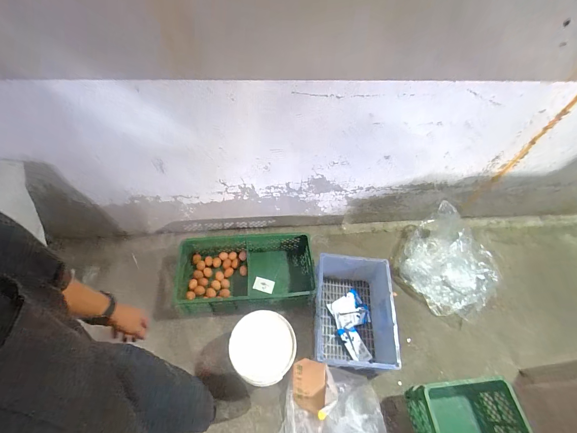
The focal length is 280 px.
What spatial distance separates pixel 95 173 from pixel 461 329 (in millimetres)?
1756

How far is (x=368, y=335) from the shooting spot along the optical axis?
3.993ft

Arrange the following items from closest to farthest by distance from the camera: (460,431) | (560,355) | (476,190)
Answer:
(460,431), (560,355), (476,190)

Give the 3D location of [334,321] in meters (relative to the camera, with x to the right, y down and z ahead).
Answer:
(0.207, 0.475, 1.261)

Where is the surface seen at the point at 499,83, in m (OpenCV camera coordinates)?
(0.760, -0.478, 0.997)

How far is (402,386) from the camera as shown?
3.796 ft

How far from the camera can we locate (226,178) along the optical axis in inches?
47.29

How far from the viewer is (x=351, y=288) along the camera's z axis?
1334 mm

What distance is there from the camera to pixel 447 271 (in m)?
1.372

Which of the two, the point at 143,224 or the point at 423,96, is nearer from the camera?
the point at 423,96

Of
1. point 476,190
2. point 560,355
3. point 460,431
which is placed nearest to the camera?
point 460,431

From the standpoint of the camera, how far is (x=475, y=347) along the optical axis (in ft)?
4.149

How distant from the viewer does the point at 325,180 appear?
4.338 feet

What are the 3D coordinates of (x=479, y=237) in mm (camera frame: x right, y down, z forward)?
(1176, 129, 1706)

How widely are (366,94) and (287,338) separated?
3.031 feet

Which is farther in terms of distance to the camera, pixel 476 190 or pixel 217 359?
pixel 476 190

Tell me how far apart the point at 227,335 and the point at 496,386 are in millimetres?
1026

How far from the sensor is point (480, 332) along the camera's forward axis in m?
1.305

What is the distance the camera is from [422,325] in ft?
4.450

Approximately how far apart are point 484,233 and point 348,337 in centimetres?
112.8

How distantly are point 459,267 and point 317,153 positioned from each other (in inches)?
35.84

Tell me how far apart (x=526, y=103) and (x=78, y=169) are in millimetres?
1759

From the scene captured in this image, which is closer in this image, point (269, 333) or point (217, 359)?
point (269, 333)
